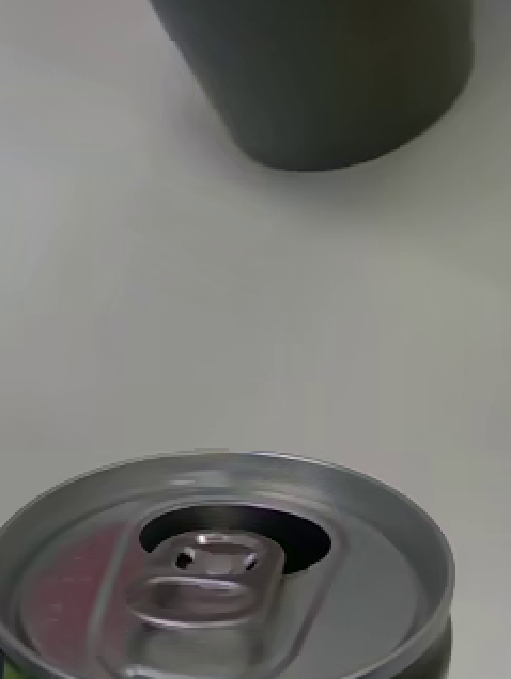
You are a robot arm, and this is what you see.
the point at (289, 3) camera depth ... 409 mm
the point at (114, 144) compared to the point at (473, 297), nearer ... the point at (473, 297)
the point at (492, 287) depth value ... 415 mm
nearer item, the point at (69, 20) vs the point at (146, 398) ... the point at (146, 398)
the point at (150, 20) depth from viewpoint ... 650 mm
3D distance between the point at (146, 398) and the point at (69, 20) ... 387 mm
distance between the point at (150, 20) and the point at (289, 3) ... 270 mm
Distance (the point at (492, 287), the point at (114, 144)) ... 288 mm
